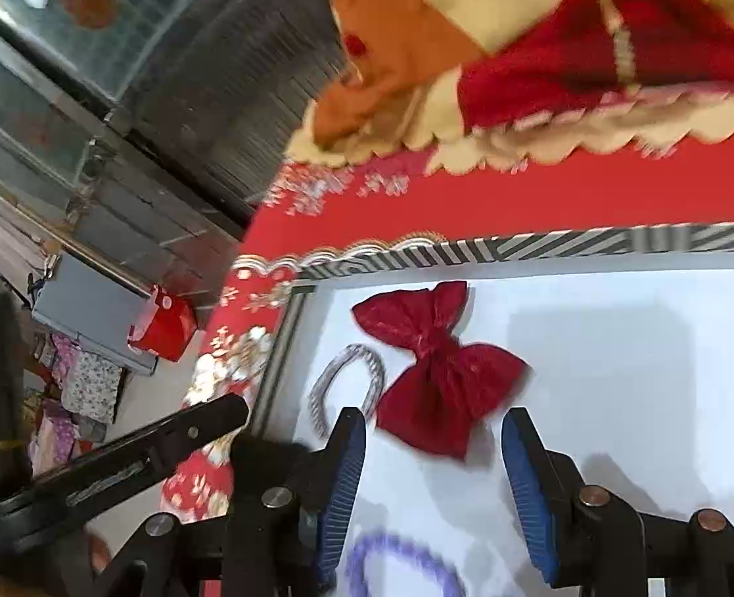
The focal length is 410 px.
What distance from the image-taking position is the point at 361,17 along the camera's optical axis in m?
0.340

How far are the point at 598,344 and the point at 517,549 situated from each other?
0.106m

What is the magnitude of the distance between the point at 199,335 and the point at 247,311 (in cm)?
215.4

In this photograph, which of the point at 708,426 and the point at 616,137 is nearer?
the point at 708,426

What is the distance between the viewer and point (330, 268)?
28.1cm

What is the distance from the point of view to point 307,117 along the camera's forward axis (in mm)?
491

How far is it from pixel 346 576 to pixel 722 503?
0.198m

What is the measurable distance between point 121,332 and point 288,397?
9.099 feet

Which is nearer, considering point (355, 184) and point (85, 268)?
point (355, 184)

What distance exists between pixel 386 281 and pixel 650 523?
0.226 metres

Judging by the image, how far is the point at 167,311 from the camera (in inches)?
89.17

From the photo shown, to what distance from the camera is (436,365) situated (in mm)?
203

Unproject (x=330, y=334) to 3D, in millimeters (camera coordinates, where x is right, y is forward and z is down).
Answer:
(-27, 293, 26)

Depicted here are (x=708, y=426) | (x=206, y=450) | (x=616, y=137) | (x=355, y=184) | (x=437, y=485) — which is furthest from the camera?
(x=355, y=184)

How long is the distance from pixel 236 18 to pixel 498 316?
0.688 m

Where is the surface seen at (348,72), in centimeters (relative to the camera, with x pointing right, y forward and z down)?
(-3.1, 44.4, -27.7)

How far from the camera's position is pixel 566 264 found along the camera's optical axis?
19.2 centimetres

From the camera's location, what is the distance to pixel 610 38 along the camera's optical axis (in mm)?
226

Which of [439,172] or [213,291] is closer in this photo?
[439,172]

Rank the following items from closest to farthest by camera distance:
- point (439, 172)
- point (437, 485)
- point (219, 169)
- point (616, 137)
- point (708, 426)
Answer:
point (708, 426) < point (437, 485) < point (616, 137) < point (439, 172) < point (219, 169)

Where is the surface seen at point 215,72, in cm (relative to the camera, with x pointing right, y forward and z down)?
(-32.7, 70.0, -45.9)

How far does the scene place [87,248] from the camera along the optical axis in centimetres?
212.0

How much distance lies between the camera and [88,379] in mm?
2499
